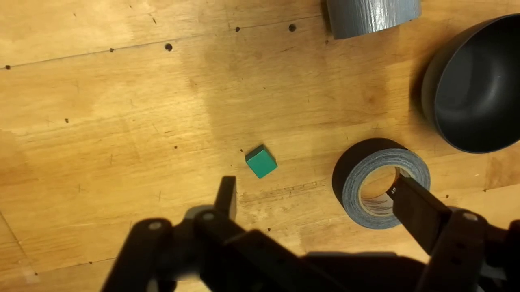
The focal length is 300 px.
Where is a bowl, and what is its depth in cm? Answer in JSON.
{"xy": [471, 97], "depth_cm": 43.1}
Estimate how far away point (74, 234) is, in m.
0.453
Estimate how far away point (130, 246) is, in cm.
9.6
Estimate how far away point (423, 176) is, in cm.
42.0
